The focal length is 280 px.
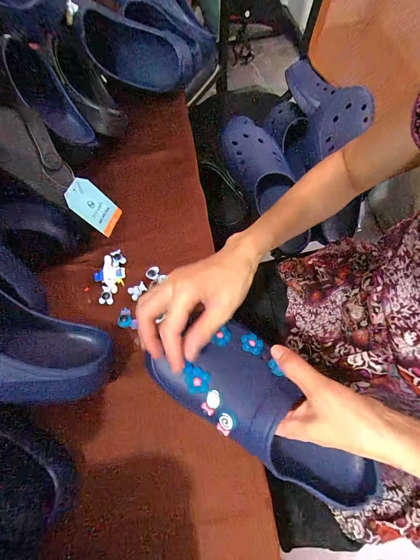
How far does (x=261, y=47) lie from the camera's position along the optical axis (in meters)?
1.733

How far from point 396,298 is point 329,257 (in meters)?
0.186

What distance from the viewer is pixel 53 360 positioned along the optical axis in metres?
0.344

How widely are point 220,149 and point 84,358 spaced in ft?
1.628

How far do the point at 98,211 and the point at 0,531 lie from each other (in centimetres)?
36.7

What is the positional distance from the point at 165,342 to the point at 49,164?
0.287 m

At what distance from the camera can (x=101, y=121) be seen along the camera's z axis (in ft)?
1.564

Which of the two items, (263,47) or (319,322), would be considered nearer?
(319,322)

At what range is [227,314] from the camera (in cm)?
26.9

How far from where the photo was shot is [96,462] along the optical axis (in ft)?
1.075

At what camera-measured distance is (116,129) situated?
1.622ft

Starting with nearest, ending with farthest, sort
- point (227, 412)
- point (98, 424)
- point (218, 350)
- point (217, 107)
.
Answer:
point (227, 412) → point (218, 350) → point (98, 424) → point (217, 107)

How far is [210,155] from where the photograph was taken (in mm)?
617

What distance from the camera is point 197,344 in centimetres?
26.1

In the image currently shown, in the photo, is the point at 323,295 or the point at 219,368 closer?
the point at 219,368

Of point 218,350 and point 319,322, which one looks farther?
point 319,322

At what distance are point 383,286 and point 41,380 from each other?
1.356 ft

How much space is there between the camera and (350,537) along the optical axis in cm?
36.9

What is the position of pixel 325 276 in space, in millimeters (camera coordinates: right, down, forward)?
(179, -6, 438)

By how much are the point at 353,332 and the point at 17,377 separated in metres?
0.418

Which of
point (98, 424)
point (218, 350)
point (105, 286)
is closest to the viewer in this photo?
point (218, 350)

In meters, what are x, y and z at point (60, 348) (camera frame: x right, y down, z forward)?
(-0.185, 0.084, 0.348)

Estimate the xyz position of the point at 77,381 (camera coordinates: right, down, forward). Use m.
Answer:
(-0.164, 0.126, 0.349)
